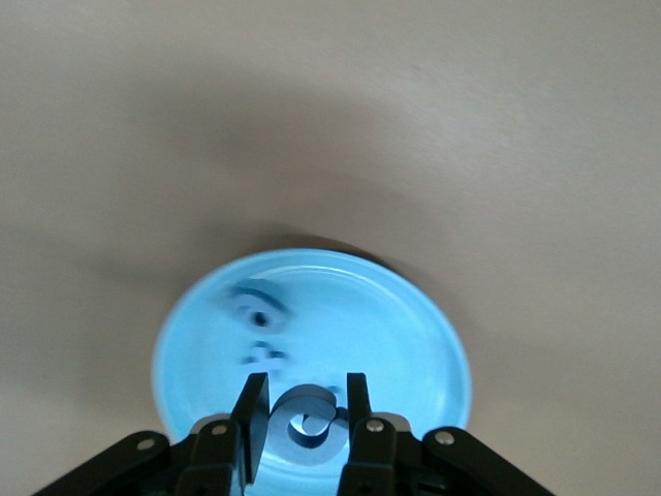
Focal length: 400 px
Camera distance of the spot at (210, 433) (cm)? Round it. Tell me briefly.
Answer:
About 11 centimeters from the camera.
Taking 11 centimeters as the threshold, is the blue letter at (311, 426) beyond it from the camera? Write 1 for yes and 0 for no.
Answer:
1
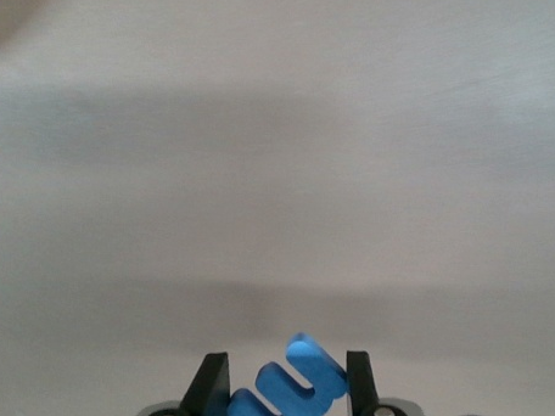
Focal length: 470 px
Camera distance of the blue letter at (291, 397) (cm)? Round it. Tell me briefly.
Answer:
About 15 centimeters from the camera.
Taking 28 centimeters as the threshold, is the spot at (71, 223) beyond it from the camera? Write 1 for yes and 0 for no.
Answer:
0
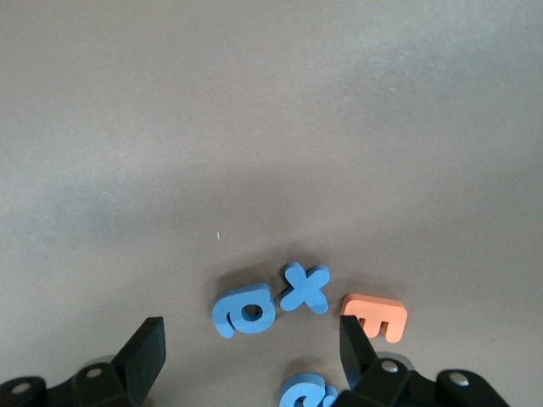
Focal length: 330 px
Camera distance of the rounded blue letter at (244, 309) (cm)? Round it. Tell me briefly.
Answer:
About 17 centimeters from the camera.
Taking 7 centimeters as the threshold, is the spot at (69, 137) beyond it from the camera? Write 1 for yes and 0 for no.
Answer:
1
